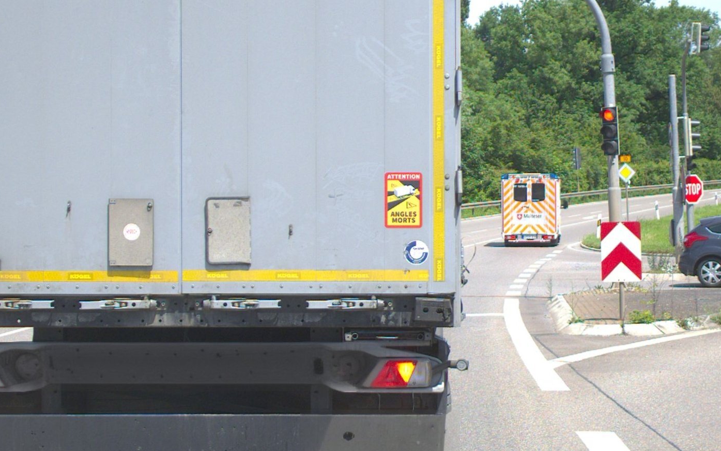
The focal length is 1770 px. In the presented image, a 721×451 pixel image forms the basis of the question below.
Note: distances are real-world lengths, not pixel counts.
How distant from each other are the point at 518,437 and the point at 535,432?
0.27 m

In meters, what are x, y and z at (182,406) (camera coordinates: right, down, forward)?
(-0.88, 0.89, 8.76)

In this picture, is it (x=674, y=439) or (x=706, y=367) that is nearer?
(x=674, y=439)

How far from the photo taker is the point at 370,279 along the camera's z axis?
796cm

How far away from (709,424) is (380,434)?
536 cm

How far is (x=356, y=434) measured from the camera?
8104 mm

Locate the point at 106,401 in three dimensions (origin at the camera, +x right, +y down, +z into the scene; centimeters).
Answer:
(-129, 89, 898)

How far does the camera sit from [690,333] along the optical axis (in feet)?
71.4

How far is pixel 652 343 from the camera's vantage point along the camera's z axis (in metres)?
20.3

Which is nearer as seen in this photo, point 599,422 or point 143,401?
point 143,401

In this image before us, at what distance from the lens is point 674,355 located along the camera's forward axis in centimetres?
1891

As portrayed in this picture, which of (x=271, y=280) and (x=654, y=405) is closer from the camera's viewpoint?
(x=271, y=280)

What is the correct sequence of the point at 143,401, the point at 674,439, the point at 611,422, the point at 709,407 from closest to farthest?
1. the point at 143,401
2. the point at 674,439
3. the point at 611,422
4. the point at 709,407

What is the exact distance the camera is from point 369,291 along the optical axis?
805cm

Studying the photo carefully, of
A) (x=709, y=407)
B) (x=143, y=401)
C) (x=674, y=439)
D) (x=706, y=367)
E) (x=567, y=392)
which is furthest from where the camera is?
(x=706, y=367)

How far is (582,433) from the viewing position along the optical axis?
40.2 ft

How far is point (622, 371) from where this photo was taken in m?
17.2

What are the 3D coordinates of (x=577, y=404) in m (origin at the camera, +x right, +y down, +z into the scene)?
(1.76, 1.44, 14.31)

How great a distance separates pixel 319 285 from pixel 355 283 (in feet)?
0.54

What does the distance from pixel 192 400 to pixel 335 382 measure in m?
1.12

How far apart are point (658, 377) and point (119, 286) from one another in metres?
9.52

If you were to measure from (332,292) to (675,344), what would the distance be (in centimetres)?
1282

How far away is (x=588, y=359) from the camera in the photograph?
1844 cm
